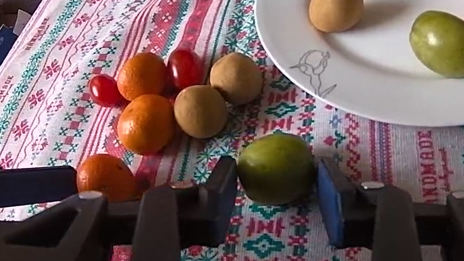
Find the true width of the brown fruit located at (200, 110).
=> Around 1.0 inches
